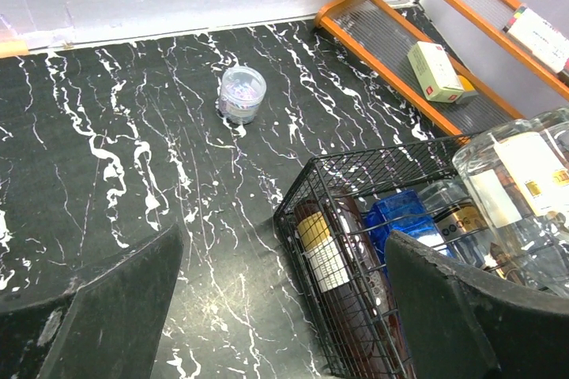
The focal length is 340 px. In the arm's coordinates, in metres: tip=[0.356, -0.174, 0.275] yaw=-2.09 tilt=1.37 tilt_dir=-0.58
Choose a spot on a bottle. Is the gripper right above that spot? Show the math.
Bottle: at (547, 225)
Spot straight below the gripper: (212, 316)
Offset right in the image ~ 0.299 m
Offset up in the image ~ 0.075 m
Image right, in the arm's axes = (cos(yaw), sin(yaw)) = (cos(-2.09), sin(-2.09)) = (-0.496, -0.868)
Image up, in the arm's axes = (-sin(yaw), cos(yaw)) = (0.868, -0.496)
Move = offset right * image right + offset up * image up = 0.299 * (-0.496, -0.868) + 0.075 * (0.868, -0.496) = (-0.083, -0.297) m
Target = tip + move = (0.356, -0.174) + (-0.083, -0.297) = (0.273, -0.471) m
Length of the move = sqrt((-0.083)**2 + (-0.297)**2) = 0.308 m
Lined up (within 0.02 m)? 0.308 >= 0.02, so no
